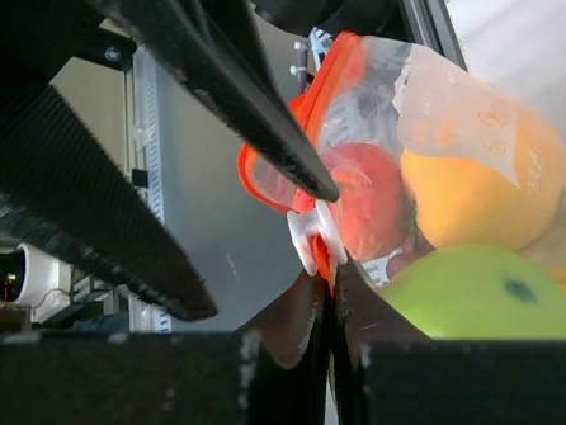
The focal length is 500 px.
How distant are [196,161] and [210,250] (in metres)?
0.137

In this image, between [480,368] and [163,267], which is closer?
[480,368]

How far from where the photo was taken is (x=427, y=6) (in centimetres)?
42.9

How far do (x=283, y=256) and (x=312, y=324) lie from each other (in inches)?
17.71

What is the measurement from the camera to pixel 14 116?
0.113m

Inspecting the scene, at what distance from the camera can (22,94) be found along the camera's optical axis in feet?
0.402

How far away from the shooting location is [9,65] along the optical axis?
0.129 meters

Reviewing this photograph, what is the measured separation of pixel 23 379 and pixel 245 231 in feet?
1.843

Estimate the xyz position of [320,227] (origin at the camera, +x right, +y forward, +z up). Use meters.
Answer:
(0.010, 0.125, -0.004)

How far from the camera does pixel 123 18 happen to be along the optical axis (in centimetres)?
8.3

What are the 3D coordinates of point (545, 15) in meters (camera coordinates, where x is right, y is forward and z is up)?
(0.194, 0.345, 0.146)

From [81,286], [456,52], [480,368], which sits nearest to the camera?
[480,368]

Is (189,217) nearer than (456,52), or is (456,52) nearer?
(456,52)

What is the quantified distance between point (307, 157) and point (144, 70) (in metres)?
0.846

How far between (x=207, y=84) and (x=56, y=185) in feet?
0.133

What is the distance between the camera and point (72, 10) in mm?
132

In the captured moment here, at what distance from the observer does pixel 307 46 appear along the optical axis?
0.543 meters

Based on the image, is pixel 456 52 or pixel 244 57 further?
pixel 456 52

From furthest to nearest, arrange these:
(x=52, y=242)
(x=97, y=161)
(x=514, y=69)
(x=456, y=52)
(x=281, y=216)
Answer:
(x=281, y=216) → (x=456, y=52) → (x=514, y=69) → (x=97, y=161) → (x=52, y=242)

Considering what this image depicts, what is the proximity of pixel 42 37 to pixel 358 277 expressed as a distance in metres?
0.101

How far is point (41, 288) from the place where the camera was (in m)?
0.921

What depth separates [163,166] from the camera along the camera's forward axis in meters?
0.783

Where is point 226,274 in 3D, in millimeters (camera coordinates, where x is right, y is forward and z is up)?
(-67, 615, -75)
